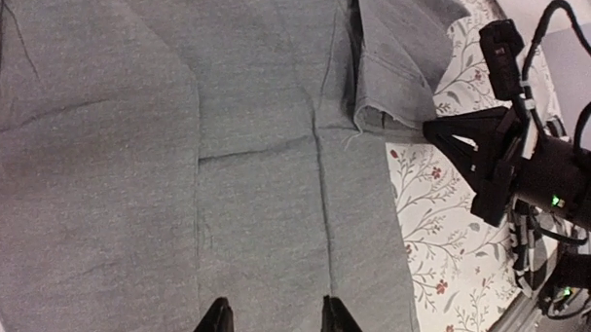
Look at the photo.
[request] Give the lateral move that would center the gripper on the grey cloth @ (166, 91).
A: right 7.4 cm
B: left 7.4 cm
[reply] B
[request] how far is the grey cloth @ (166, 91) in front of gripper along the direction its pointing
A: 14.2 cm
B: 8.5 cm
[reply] A
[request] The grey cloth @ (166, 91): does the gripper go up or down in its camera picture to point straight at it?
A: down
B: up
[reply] B
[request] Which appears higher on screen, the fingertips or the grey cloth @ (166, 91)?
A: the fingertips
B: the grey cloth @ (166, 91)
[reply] B
